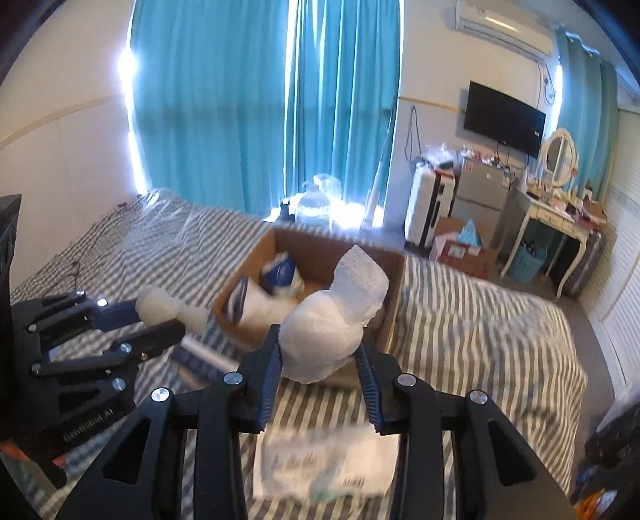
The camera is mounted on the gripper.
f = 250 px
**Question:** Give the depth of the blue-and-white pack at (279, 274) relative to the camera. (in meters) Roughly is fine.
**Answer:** 0.39m

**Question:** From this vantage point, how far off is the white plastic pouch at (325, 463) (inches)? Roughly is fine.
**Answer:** 8in

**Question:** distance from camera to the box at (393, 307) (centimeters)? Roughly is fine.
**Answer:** 30cm

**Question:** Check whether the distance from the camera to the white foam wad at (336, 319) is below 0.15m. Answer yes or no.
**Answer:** Yes

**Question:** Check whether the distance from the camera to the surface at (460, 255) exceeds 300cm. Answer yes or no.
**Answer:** No

